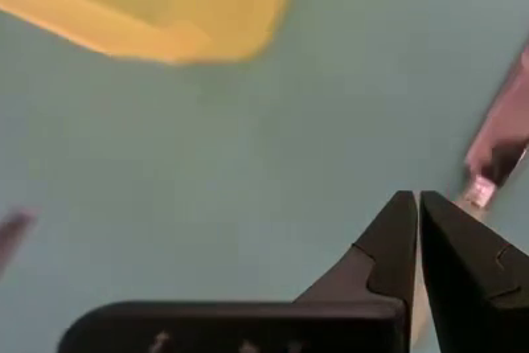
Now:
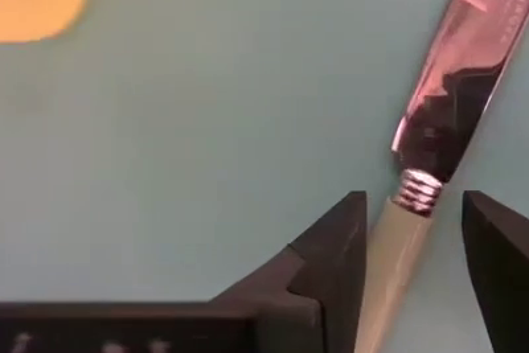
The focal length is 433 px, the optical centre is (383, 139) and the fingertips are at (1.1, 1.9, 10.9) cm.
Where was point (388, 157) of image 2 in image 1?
[460, 166]
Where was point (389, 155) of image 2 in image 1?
[461, 164]
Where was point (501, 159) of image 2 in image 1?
out of view
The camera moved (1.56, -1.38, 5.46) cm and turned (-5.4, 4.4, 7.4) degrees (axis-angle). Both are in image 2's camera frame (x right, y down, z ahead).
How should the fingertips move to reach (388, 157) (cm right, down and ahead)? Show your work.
Match in image 1: (460, 166)
Lens distortion: small
With the camera's turn undone = (460, 166) rotated by (5.4, -4.4, -7.4) degrees = (426, 117)
Shift in y = 117 - 157 = -40 px
Pixels from centre = 117 - 139 = -22 px
Depth = (focal length · move down - pixels from centre · move ahead) / shift = (433 · (-1.38) - (-22) · 5.46) / (-40) = (-597.54 - (-120.12)) / (-40) = -477.42 / (-40) = 11.9 cm
Right of the camera = (x - centre x) · depth / focal length = (388 - 383) · 11.9 / 433 = 0.1 cm
Down from the camera = (y - centre y) · depth / focal length = (157 - 139) · 11.9 / 433 = 0.5 cm
Offset = (right, down, depth) - fingertips = (0.1, 0.5, 11.9) - (1.1, 1.9, 10.9) = (-1.0, -1.4, 1.0) cm
Between the fingers? maybe
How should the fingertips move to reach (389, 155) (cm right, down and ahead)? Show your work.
Match in image 1: (461, 164)
Lens distortion: small
With the camera's turn undone = (461, 164) rotated by (5.4, -4.4, -7.4) degrees = (427, 115)
Shift in y = 115 - 155 = -40 px
Pixels from centre = 115 - 139 = -24 px
Depth = (focal length · move down - pixels from centre · move ahead) / shift = (433 · (-1.38) - (-24) · 5.46) / (-40) = (-597.54 - (-131.04)) / (-40) = -466.5 / (-40) = 11.7 cm
Right of the camera = (x - centre x) · depth / focal length = (389 - 383) · 11.7 / 433 = 0.2 cm
Down from the camera = (y - centre y) · depth / focal length = (155 - 139) · 11.7 / 433 = 0.4 cm
Offset = (right, down, depth) - fingertips = (0.2, 0.4, 11.7) - (1.1, 1.9, 10.9) = (-0.9, -1.5, 0.8) cm
Between the fingers? maybe
